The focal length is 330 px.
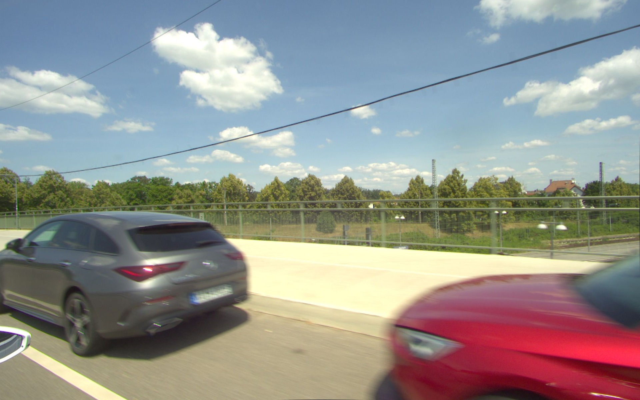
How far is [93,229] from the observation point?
12.1 ft

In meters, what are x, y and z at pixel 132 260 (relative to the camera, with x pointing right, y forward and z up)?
(-1.85, 3.22, -0.52)

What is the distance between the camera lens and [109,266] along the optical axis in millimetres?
3184

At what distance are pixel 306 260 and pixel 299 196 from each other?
71926 millimetres

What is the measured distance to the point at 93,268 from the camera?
3.27 metres

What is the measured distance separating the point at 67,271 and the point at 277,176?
248 feet

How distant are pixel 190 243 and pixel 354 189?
75.0 m

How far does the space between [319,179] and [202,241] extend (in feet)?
247

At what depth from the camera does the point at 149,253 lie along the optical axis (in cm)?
330

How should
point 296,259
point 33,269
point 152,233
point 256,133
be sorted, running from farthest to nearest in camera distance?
point 256,133
point 296,259
point 33,269
point 152,233

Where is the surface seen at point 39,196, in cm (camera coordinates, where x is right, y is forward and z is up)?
(-5711, 6655, 183)

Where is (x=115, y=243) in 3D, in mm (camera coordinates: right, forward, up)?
(-2117, 3376, -374)

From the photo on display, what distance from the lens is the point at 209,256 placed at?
3.66 m

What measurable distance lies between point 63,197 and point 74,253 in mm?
83496

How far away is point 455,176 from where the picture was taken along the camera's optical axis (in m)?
68.4

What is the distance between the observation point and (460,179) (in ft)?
226

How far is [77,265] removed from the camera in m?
3.40

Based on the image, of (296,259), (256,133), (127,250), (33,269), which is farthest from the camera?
(256,133)

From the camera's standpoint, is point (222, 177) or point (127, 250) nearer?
point (127, 250)

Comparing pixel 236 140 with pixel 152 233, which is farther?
pixel 236 140

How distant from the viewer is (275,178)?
7738 centimetres

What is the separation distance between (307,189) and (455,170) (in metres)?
33.1

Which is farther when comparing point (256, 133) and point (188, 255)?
point (256, 133)
